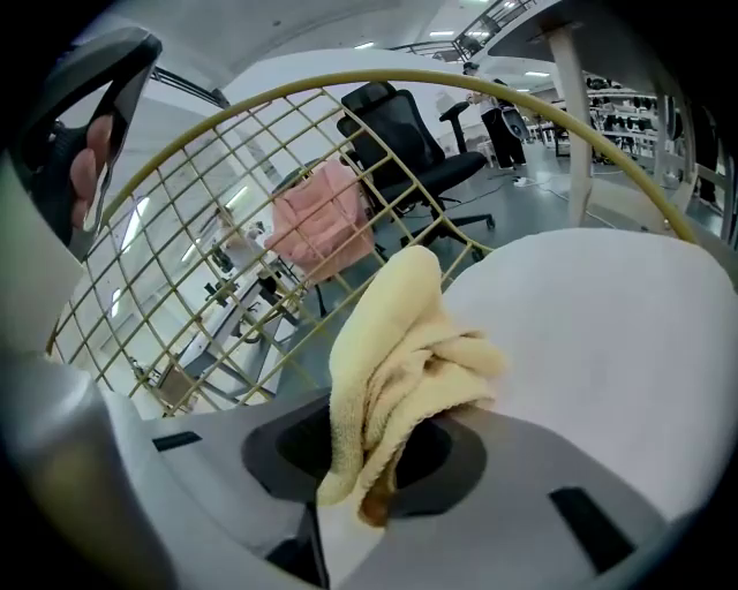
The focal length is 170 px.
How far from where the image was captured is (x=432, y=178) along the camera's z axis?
605 millimetres

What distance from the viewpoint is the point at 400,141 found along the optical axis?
84.7cm

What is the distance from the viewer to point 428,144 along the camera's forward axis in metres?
0.840

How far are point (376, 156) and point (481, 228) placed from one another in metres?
0.832

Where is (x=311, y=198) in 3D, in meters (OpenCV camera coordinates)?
(-0.442, -0.738, 1.196)

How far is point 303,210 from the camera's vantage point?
122.2 cm

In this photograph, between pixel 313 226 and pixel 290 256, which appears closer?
pixel 290 256

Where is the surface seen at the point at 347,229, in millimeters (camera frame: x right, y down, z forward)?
(-115, -341, 873)

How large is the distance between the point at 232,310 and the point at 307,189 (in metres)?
1.006

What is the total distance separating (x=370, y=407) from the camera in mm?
71

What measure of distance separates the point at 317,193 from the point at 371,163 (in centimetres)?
49.0

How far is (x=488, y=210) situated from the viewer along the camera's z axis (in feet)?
3.807

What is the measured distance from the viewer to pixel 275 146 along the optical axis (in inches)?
82.05

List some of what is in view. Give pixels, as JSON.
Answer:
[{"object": "round white seat", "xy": [600, 347]}, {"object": "crumpled yellow cloth", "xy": [398, 347]}]

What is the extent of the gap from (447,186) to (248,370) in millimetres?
1403

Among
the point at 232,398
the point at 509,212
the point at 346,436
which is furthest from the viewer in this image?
the point at 509,212

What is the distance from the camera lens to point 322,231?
3.878ft

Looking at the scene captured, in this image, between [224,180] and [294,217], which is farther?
[224,180]
